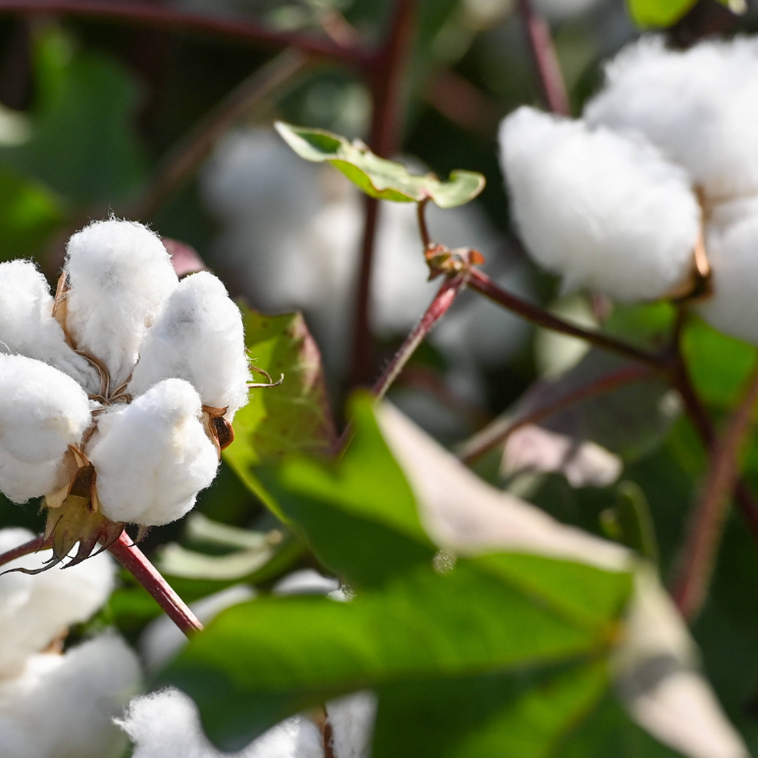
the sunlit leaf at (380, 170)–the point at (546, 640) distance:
150 millimeters
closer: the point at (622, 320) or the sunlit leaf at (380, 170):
The sunlit leaf at (380, 170)
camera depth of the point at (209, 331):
379 millimeters
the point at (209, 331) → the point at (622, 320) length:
209 millimeters
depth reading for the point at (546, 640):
345 millimeters
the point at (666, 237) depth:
466 millimeters
